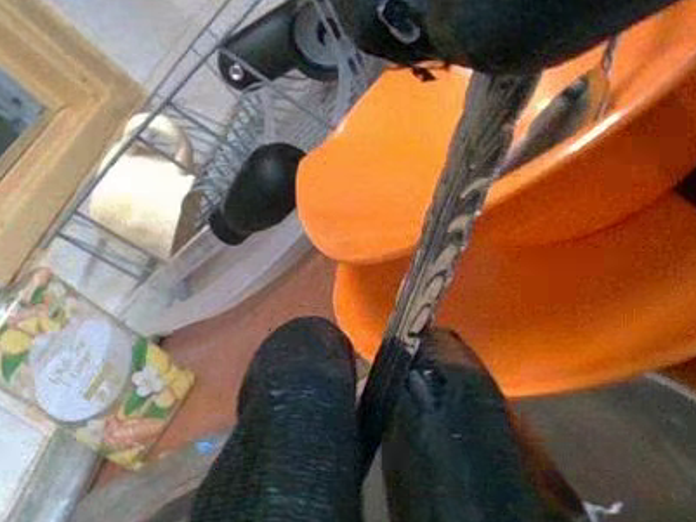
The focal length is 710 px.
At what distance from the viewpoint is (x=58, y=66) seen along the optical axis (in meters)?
0.696

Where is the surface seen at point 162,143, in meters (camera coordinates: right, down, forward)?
(-0.139, -0.088, 0.524)

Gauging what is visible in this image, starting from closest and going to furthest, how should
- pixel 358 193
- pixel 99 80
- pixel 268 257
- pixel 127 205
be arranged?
pixel 358 193 < pixel 268 257 < pixel 127 205 < pixel 99 80

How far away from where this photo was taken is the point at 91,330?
405 millimetres

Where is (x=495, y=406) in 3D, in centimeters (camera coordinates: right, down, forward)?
(1.6, 1.6, 7.5)

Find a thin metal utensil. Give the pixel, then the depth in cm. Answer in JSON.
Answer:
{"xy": [448, 226], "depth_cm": 7.8}

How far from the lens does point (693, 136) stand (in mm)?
189

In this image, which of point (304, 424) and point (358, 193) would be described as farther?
point (358, 193)

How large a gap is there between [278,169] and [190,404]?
15.3 cm

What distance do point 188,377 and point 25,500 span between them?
147 millimetres

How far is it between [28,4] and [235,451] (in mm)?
734

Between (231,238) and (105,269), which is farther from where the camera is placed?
(105,269)

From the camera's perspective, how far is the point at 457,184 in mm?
77

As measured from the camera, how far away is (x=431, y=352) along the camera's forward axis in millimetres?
85

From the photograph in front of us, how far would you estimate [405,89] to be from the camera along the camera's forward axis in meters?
0.318

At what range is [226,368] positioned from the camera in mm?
417

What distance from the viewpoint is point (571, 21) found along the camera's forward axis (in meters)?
0.064

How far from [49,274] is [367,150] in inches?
8.67
